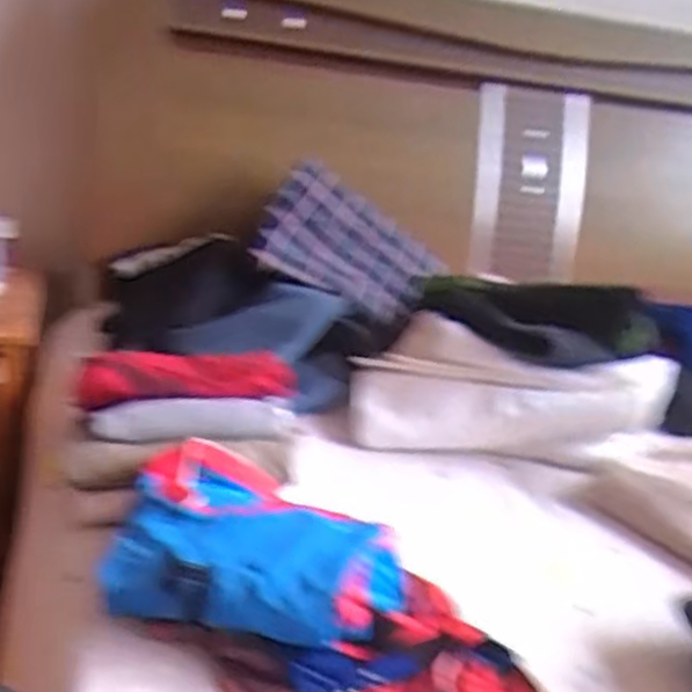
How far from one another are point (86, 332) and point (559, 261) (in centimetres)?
83.6

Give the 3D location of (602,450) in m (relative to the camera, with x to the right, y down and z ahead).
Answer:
(0.333, 0.136, 1.105)

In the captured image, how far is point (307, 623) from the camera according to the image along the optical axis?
66.7 cm

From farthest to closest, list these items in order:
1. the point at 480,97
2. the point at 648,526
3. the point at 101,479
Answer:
the point at 480,97
the point at 648,526
the point at 101,479

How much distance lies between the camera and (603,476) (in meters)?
1.045

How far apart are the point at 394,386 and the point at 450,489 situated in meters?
0.165

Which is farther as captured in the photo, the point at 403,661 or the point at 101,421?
the point at 101,421

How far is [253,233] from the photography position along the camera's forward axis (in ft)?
4.040

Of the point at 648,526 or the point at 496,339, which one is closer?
the point at 648,526

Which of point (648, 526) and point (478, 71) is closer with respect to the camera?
point (648, 526)

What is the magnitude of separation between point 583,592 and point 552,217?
806 millimetres

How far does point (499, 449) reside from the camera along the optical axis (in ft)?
3.668

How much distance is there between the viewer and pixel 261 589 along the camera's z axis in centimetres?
67.4

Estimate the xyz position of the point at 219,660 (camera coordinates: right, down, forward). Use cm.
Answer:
(-10.3, 25.7, 68.5)

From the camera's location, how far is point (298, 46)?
138.8cm

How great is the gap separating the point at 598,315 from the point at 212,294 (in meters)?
0.558

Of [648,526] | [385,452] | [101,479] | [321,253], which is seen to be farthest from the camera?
[321,253]

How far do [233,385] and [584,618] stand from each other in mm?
445

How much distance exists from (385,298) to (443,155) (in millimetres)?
338

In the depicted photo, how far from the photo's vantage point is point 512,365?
113.9 centimetres

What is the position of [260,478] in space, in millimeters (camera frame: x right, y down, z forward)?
(-89, 137, 877)

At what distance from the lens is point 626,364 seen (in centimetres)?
114.9

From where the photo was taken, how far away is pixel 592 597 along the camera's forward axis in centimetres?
88.6
